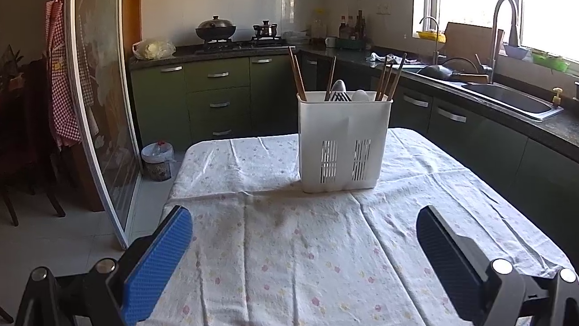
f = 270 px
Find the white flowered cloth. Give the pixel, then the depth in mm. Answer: (306,287), 274 millimeters
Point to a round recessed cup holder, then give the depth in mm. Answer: This photo doesn't show any round recessed cup holder.
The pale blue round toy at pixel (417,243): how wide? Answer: I can't see the pale blue round toy here.
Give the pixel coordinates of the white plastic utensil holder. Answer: (344,141)
